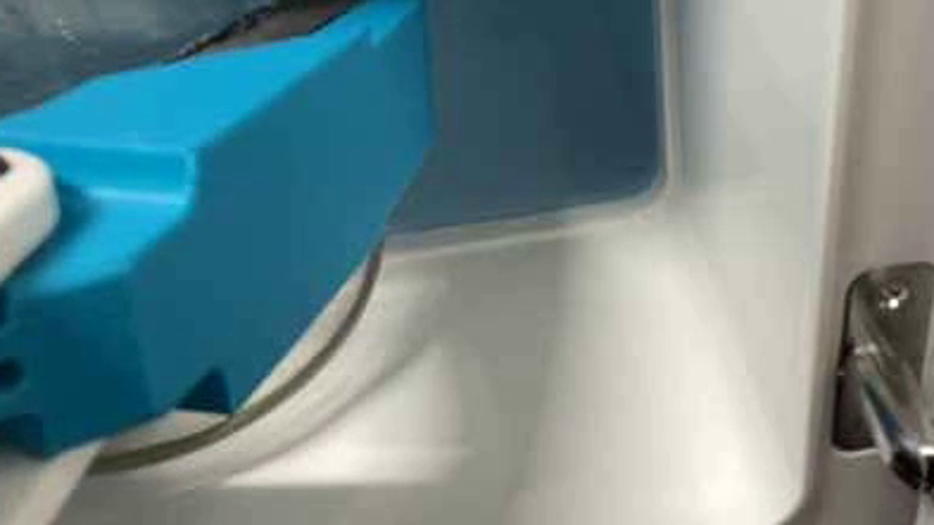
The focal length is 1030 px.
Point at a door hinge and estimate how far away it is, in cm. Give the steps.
Position in the image: (885, 409)
Opposite edges: (859, 276), (931, 495)
Span in the image = sqrt((931 - 859)^2 + (495 - 276)^2) = 231 px
True span: about 2.8 cm
Distance = focal length * true span / span in the image = 1030 * 2.8 / 231 = 12.5 cm
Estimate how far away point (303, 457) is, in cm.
17.8
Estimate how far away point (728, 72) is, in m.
0.16
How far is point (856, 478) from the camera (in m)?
0.16
